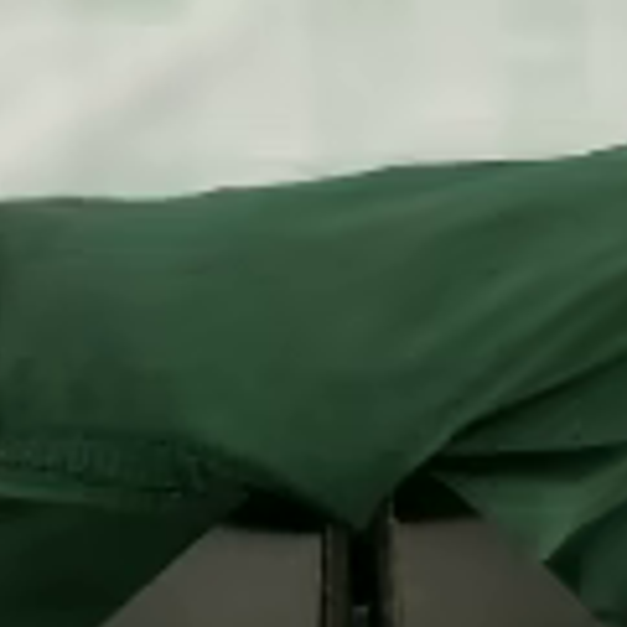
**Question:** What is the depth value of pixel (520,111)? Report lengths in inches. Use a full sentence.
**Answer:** Pixel (520,111) has a depth from the camera of 16.6 inches.

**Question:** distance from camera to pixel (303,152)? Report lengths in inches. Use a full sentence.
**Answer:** Measured from the camera, pixel (303,152) is 14.9 inches away.

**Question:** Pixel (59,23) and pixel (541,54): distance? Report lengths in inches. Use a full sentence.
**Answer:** The actual distance between pixel (59,23) and pixel (541,54) is close to 6.7 inches.

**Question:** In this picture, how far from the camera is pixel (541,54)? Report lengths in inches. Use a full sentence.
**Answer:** From the lens, pixel (541,54) is about 16.7 inches away.

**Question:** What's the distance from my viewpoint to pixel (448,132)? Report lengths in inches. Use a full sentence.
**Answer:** Along the camera's viewing axis, pixel (448,132) is 16.0 inches out.

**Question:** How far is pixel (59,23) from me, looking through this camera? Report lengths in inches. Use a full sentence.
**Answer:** Pixel (59,23) lies at roughly 13.3 inches from the camera.

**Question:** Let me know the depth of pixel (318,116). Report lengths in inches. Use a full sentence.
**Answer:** Relative to the camera, pixel (318,116) sits at a depth of 15.0 inches.

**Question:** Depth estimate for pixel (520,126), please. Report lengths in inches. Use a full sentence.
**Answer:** The distance from the camera to pixel (520,126) is 16.6 inches.

